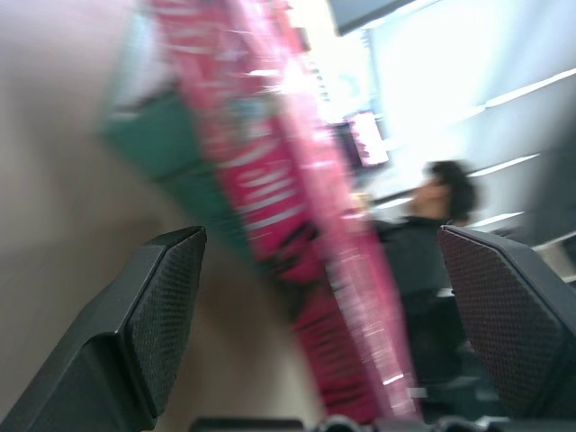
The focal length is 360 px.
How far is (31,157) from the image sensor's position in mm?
109

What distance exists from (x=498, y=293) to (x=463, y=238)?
0.064 feet

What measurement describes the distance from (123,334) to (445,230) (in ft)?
0.29

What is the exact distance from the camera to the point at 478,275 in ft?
0.27

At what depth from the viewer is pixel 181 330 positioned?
8.3cm

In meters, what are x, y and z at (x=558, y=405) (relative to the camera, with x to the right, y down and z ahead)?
(0.048, 0.033, 0.062)

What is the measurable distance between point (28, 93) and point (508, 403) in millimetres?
160

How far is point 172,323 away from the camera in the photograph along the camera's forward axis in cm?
7.8

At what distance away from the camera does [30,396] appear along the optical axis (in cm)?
5.2

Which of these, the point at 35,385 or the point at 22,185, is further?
the point at 22,185

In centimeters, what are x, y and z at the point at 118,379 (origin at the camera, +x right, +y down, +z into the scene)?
(-3.0, 2.9, 6.3)

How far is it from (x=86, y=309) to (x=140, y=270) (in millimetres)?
12

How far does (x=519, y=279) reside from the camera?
69 mm

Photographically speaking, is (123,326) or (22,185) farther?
(22,185)

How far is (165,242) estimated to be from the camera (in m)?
0.08

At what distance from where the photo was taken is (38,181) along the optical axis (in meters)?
0.11

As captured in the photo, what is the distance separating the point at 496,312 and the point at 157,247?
0.07m

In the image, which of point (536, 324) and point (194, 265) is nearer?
point (536, 324)

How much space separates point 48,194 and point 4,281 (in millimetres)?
31

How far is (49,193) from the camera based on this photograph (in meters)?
0.11

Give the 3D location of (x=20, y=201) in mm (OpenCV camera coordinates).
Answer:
(-77, -5, 100)
